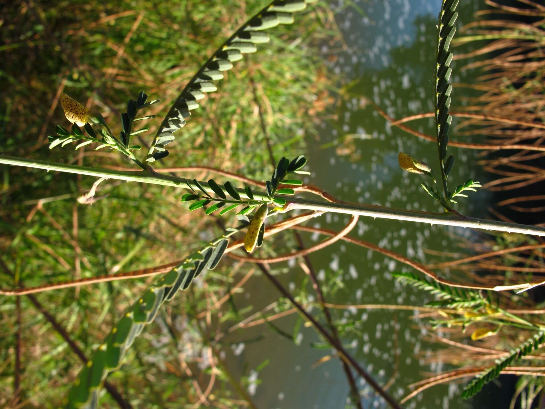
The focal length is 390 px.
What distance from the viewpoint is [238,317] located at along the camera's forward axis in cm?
88

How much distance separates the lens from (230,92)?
36.4 inches

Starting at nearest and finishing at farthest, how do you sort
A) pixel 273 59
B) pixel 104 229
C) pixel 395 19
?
pixel 104 229 → pixel 273 59 → pixel 395 19

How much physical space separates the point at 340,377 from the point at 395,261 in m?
0.45

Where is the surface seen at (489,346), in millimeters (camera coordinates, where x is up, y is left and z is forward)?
(-339, -519, 939)

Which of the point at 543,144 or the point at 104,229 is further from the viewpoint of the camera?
the point at 543,144

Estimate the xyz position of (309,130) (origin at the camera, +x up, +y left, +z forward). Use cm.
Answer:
(26, -13, 138)

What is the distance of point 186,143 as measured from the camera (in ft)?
3.14

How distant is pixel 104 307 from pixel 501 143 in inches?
28.1

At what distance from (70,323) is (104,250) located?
15cm

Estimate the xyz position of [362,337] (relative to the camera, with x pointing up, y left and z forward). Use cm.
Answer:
(-47, -32, 139)

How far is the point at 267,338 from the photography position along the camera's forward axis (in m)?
1.39

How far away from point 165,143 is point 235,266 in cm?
96

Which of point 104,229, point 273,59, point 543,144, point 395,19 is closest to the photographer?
point 104,229

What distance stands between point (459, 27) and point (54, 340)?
174cm

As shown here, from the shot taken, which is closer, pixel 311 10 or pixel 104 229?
pixel 104 229

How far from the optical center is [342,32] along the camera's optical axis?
1.58 meters

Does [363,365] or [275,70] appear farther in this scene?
[363,365]

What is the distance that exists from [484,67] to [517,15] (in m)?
0.19

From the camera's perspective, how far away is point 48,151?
76 centimetres

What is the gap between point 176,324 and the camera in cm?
120

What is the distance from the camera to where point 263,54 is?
0.95m

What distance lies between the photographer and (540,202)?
1229mm
